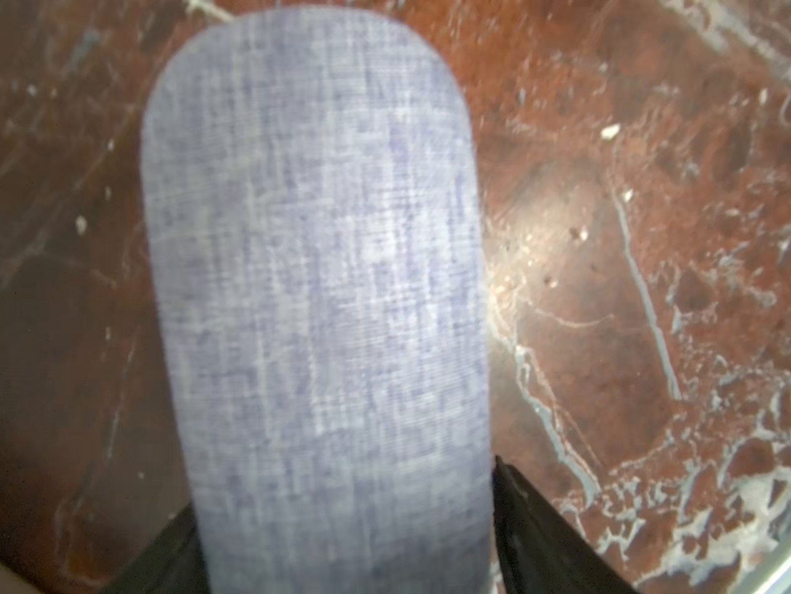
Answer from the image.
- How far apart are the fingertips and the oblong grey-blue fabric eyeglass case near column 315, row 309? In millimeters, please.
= 64
